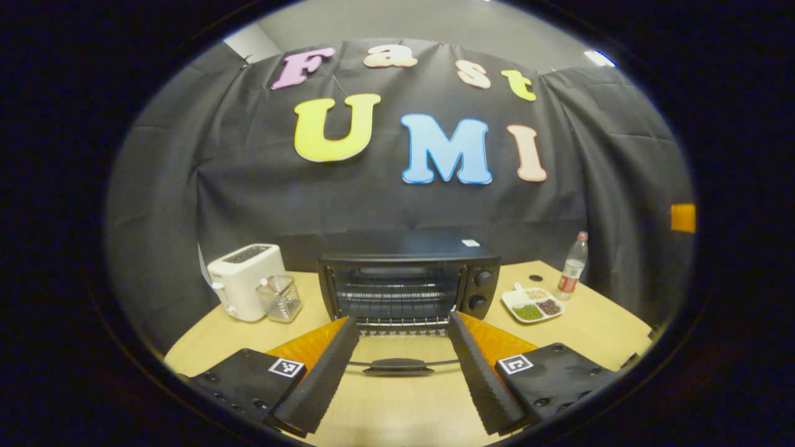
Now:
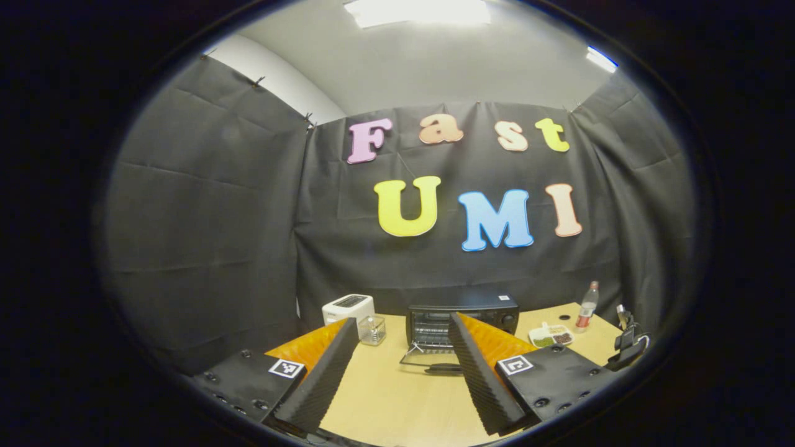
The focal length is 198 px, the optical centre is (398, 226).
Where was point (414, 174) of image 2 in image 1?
[348, 92]
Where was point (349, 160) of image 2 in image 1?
[273, 86]
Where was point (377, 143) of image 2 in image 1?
[312, 67]
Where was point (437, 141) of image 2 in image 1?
[384, 65]
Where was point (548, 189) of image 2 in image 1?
[510, 127]
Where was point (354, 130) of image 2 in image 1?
[290, 60]
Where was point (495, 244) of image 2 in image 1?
[446, 177]
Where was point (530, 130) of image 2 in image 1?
[495, 75]
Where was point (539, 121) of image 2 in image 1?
[506, 70]
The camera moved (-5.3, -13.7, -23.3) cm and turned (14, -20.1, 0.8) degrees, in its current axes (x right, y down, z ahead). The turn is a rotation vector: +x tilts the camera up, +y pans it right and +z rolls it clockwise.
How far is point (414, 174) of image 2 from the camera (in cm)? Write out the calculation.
Same point in image 1: (348, 92)
Lens distortion: too large to triangulate
Depth ~ 103.3 cm
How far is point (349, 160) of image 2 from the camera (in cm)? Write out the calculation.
Same point in image 1: (273, 86)
Lens distortion: too large to triangulate
Depth ~ 115.8 cm
